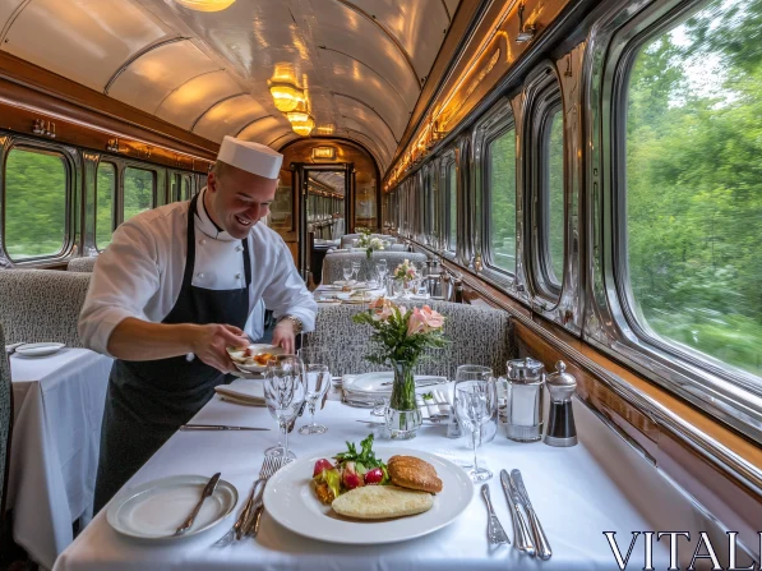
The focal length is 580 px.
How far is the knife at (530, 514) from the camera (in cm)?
97.0
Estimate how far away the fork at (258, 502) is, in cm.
102.2
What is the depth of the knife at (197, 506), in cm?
105.9
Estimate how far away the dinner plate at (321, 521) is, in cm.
100.2
